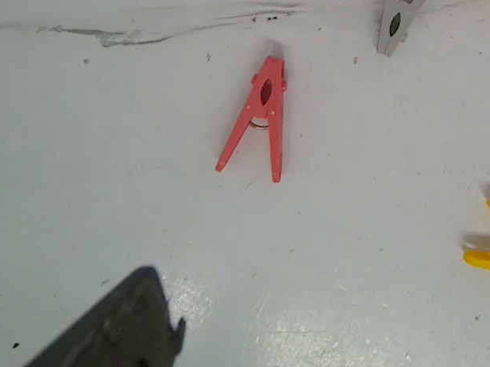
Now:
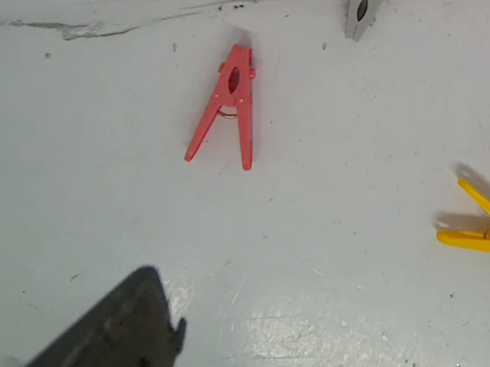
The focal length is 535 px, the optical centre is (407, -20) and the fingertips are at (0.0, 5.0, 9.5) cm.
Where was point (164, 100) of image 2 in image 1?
[197, 110]
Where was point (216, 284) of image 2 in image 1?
[242, 296]
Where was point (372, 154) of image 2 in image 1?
[400, 171]
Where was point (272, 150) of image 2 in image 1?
[301, 163]
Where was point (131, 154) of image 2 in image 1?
[162, 163]
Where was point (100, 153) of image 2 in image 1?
[133, 160]
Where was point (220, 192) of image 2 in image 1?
[249, 203]
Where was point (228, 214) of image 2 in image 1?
[256, 226]
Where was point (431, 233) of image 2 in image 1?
[458, 253]
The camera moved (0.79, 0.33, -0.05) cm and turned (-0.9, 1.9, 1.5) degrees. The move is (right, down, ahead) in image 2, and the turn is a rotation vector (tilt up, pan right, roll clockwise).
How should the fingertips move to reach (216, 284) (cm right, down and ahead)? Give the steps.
In image 1: (242, 296)
Lens distortion: small
Without the rotation = (242, 296) rotated by (0.9, -1.9, -1.5) degrees = (232, 292)
Parallax in x = 232 - 216 = 16 px
Pixels from centre = 232 - 407 = -175 px
Depth = (focal length · move right - pixels from centre · move ahead) / parallax = (535 · 0.79 - (-175) · (-0.05)) / 16 = (422.65 - 8.75) / 16 = 413.9 / 16 = 25.9 cm
Right of the camera ≈ -9.3 cm
Down from the camera ≈ 13.9 cm
Offset = (right, down, depth) - fingertips = (-9.3, 13.9, 25.9) - (0.0, 5.0, 9.5) = (-9.3, 8.9, 16.4) cm
Would closing now pinch that exact spot? no
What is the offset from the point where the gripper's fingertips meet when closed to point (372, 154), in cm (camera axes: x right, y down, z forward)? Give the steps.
In image 1: (400, 171)
Lens distortion: small
Without the rotation = (400, 171) rotated by (0.9, -1.9, -1.5) degrees = (387, 162)
Parallax in x = 387 - 372 = 15 px
Pixels from centre = 387 - 407 = -20 px
Depth = (focal length · move right - pixels from centre · move ahead) / parallax = (535 · 0.79 - (-20) · (-0.05)) / 15 = (422.65 - 1) / 15 = 421.65 / 15 = 28.1 cm
Right of the camera ≈ -1.9 cm
Down from the camera ≈ 8.6 cm
Offset = (right, down, depth) - fingertips = (-1.9, 8.6, 28.1) - (0.0, 5.0, 9.5) = (-1.9, 3.6, 18.6) cm
Would closing now pinch that exact spot? no
